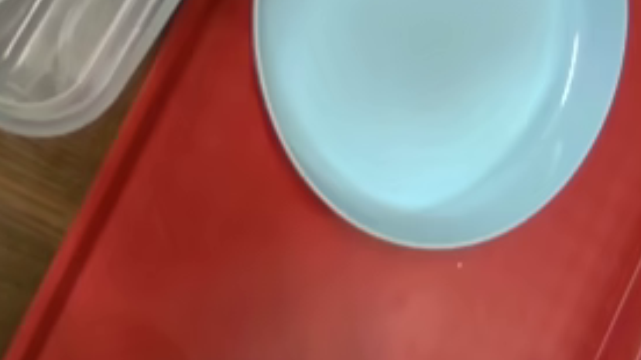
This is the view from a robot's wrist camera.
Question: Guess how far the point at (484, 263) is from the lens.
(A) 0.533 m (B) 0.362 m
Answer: B

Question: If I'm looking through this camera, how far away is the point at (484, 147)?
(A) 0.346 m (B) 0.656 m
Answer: A

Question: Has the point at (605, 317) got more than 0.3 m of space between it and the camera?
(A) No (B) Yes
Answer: B

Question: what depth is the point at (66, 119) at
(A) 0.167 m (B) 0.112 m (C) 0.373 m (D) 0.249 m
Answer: D

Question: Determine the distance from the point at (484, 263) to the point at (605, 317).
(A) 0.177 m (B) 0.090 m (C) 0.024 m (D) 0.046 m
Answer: B

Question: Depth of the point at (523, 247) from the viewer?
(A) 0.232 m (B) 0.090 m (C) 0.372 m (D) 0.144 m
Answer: C

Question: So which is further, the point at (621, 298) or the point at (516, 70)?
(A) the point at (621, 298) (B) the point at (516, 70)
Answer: A

